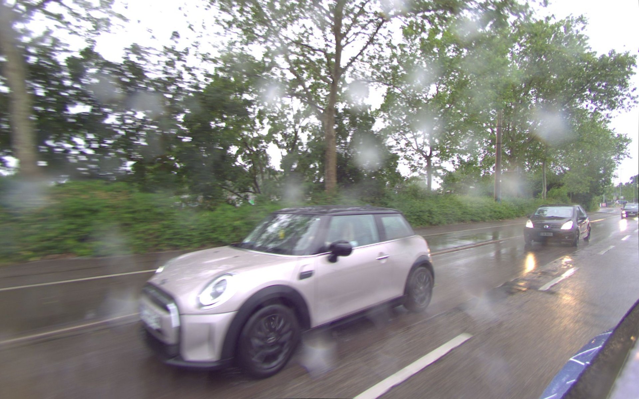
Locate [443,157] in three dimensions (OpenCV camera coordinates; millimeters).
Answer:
(7573, -2142, 19447)

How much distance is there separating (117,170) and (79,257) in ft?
15.6

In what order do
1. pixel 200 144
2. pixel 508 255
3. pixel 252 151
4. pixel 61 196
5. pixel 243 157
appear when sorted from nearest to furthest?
pixel 61 196
pixel 508 255
pixel 200 144
pixel 252 151
pixel 243 157

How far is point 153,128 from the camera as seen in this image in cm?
885

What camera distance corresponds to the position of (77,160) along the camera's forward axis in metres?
9.69

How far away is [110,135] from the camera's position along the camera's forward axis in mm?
10855

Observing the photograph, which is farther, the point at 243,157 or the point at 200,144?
the point at 243,157

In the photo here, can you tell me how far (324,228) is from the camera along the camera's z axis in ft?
16.7

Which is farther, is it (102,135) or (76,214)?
(102,135)

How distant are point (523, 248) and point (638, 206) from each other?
3268 centimetres

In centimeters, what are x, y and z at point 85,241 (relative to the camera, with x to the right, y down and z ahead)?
(-529, 102, 760)

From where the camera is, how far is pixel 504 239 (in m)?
13.1

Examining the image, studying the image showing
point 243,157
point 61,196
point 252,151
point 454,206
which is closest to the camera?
point 61,196

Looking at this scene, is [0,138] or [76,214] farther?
[0,138]

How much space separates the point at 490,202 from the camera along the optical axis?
77.8 ft

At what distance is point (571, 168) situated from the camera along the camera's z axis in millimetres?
45654

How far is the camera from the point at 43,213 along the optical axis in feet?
23.5

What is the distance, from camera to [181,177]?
42.9 feet

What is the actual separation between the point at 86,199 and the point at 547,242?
14076mm

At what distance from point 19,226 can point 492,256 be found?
11.0m

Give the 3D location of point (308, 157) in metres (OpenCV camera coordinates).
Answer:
(-0.30, -1.58, 14.25)

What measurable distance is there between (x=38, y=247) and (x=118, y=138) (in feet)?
12.4

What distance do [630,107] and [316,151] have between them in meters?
28.9
